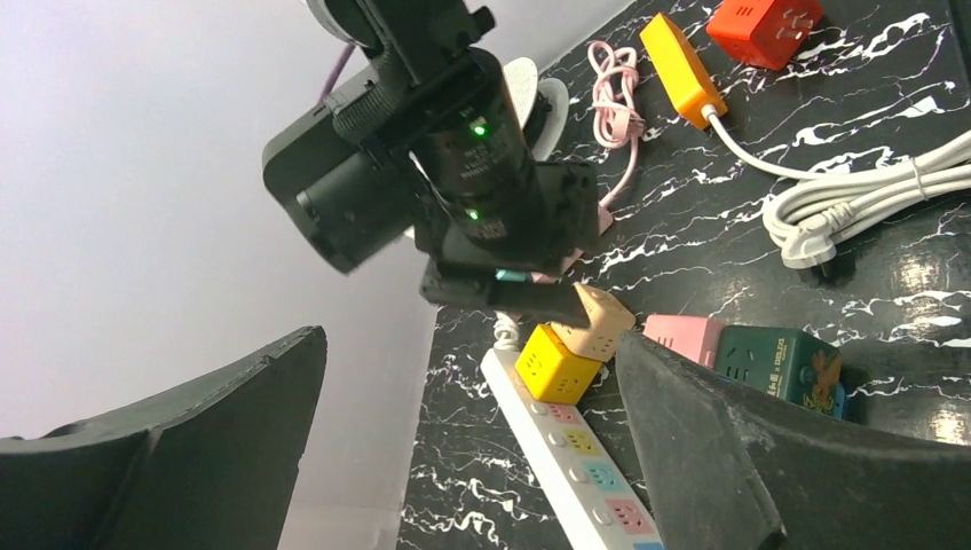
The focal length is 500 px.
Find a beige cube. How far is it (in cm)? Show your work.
Location: (591, 343)
Edges: (574, 353), (611, 294)
Span in the image = √((611 - 574)² + (353 - 294)²) = 70 px
Physical span ≈ 7.3 cm
Distance = focal length × physical span / span in the image = 500 × 7.3 / 70 = 52.1 cm
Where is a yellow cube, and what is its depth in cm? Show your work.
Location: (558, 372)
Edges: (524, 350), (583, 391)
Span in the image = √((583 - 524)² + (391 - 350)²) = 72 px
Physical span ≈ 7.6 cm
Distance = focal length × physical span / span in the image = 500 × 7.6 / 72 = 52.8 cm
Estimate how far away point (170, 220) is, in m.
0.68
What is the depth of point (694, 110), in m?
0.50
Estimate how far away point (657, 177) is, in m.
0.56
